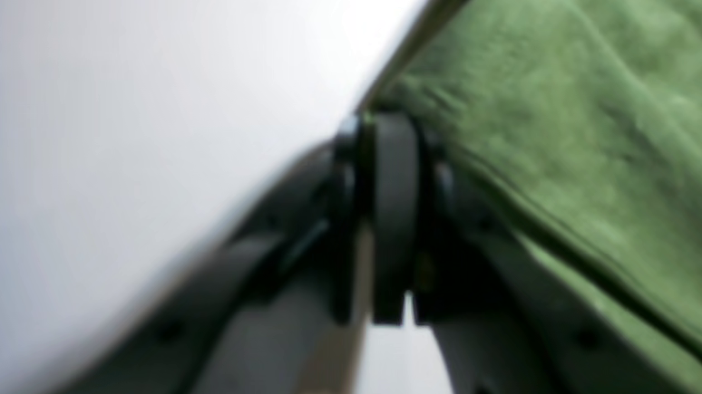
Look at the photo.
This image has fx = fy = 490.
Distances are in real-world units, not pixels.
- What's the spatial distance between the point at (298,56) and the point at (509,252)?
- approx. 3 inches
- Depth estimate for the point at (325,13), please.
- approx. 5 inches
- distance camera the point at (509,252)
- approx. 3 inches
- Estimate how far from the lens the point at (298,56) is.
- approx. 5 inches
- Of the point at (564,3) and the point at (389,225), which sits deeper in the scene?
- the point at (564,3)
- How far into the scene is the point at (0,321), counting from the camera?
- approx. 4 inches
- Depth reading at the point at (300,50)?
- approx. 5 inches
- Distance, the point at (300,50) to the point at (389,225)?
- approx. 2 inches
